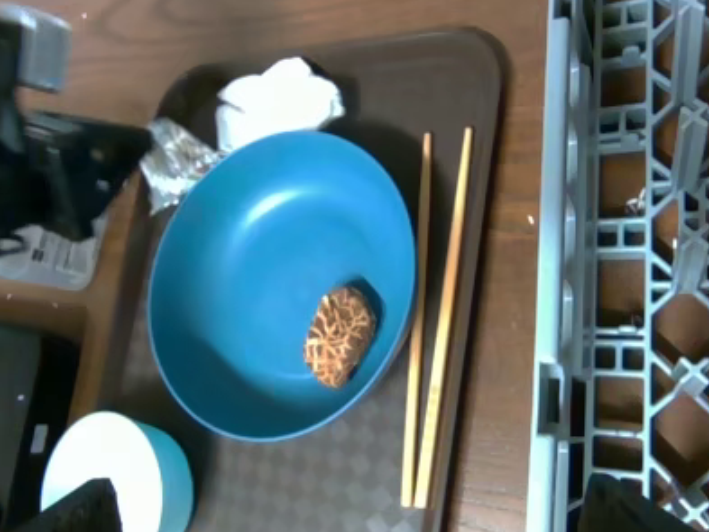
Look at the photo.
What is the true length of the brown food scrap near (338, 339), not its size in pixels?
around 2.5 inches
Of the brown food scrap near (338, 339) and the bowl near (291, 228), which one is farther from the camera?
the bowl
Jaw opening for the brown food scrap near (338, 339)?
around 1.6 inches
